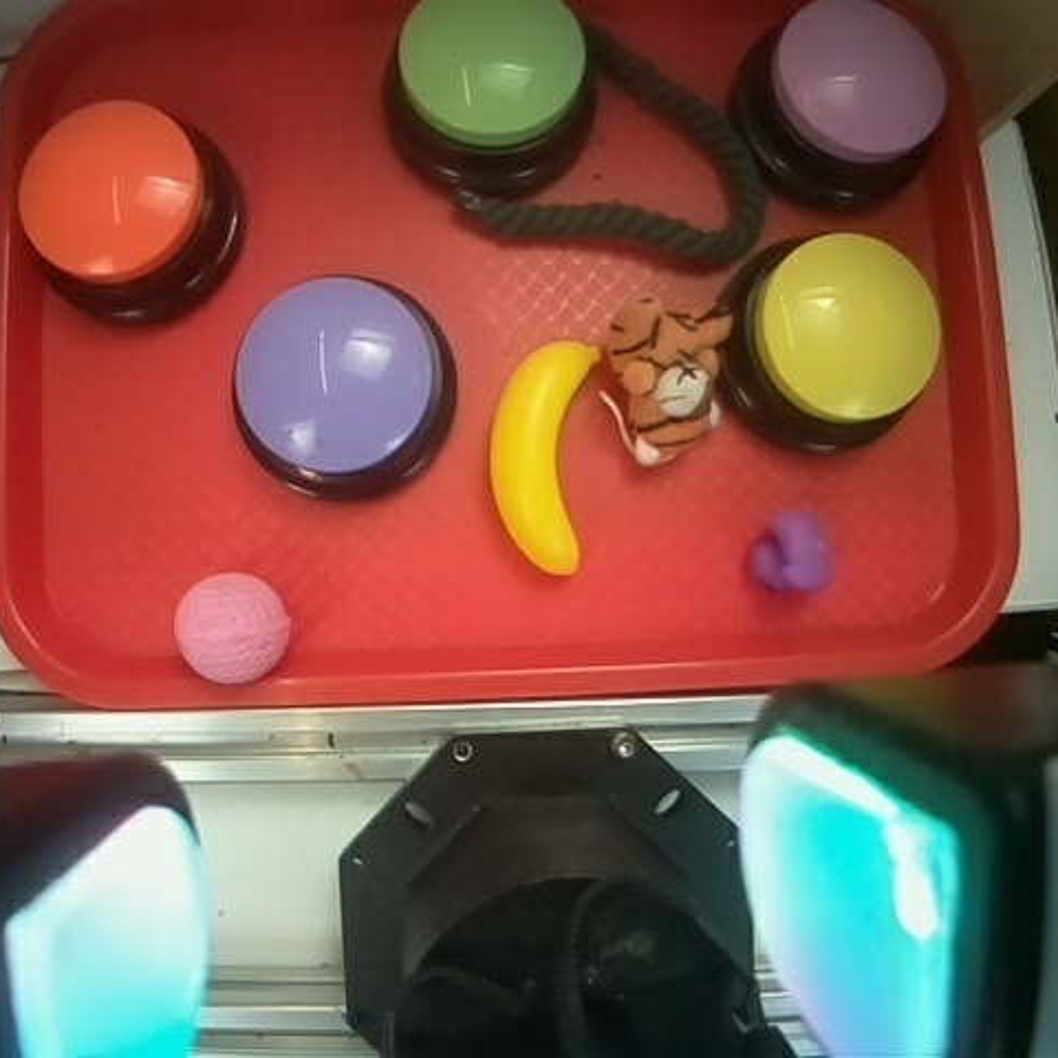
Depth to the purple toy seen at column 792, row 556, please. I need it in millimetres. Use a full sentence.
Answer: Along the camera's viewing axis, the purple toy seen at column 792, row 556 is 270mm out.
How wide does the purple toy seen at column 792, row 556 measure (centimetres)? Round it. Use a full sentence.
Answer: To grasp the purple toy seen at column 792, row 556, the gripper must open about 3cm.
